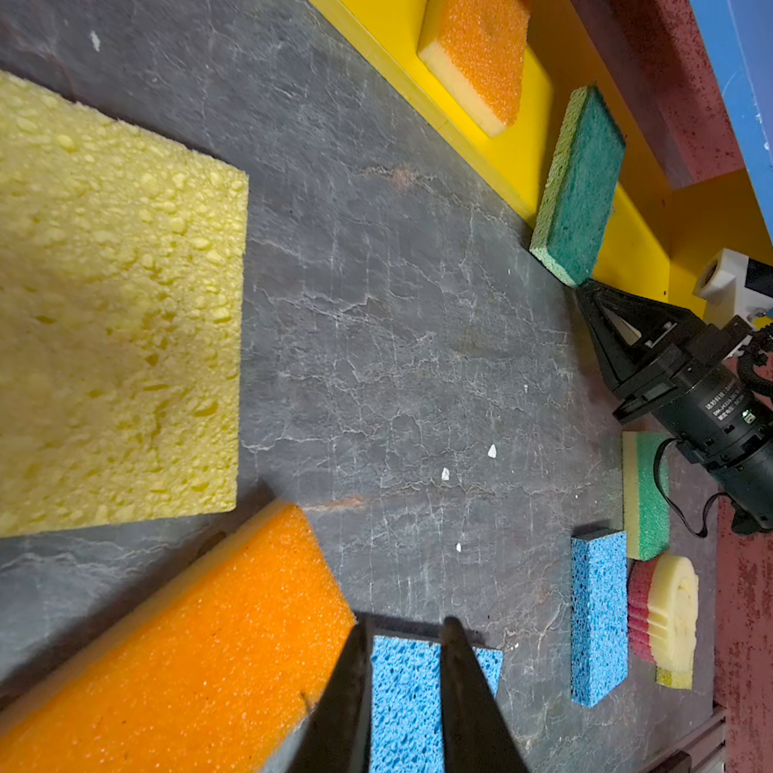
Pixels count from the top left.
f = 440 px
- farther item, the blue sponge seen at 597,638 vs the yellow sponge seen at 98,354: the blue sponge
- range to the orange sponge seen at 471,50: 245 mm
- the dark green sponge seen at 576,206 overall length: 131 mm
